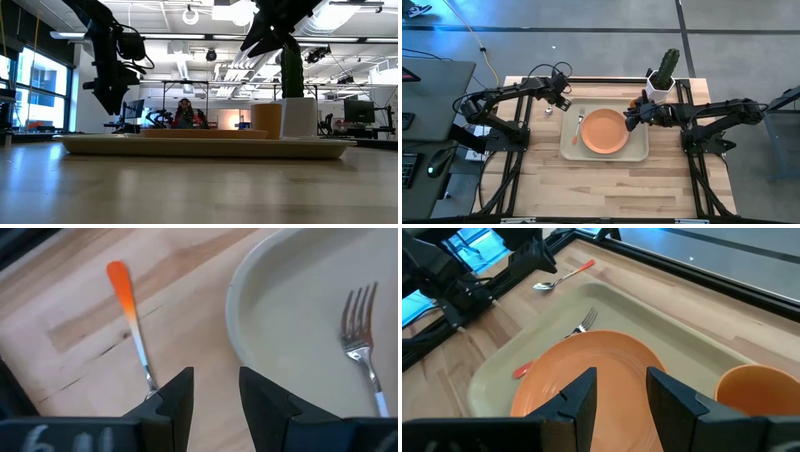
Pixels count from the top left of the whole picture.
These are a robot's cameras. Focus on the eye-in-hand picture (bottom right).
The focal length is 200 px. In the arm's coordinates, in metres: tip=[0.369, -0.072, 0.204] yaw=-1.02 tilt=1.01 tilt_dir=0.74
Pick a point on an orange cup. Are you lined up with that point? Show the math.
Orange cup: at (750, 391)
Spot straight below the gripper: (656, 441)
Gap right in the image ≈ 0.112 m
Gap up in the image ≈ 0.036 m
Image right, in the arm's axes = (cos(yaw), sin(yaw)) = (cos(-1.02), sin(-1.02)) = (0.523, -0.852)
Image up, in the arm's axes = (-sin(yaw), cos(yaw)) = (0.852, 0.523)
Move = gap right · image right + gap up · image up = 0.112 · (0.523, -0.852) + 0.036 · (0.852, 0.523) = (0.089, -0.077) m
New position = tip + move = (0.369, -0.072) + (0.089, -0.077) = (0.458, -0.149) m
Distance to move = √(0.089² + (-0.077)²) = 0.118 m
Lined up (within 0.02 m)? 0.118 ≥ 0.02, so no
